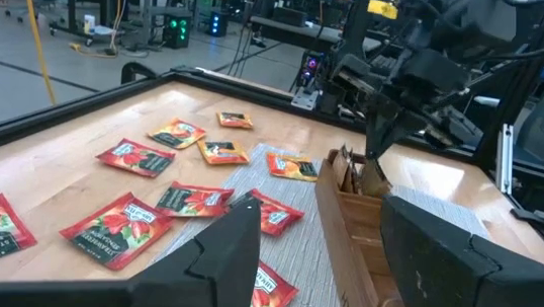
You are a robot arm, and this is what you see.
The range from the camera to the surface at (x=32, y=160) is 37.9 cm.
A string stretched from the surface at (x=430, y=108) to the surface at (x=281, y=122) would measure 33.1 cm.
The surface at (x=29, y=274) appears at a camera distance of 25.4 cm.
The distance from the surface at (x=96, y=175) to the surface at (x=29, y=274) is 14.2 cm.
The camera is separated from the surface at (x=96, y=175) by 37.9 cm.
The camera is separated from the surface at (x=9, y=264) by 25.7 cm.
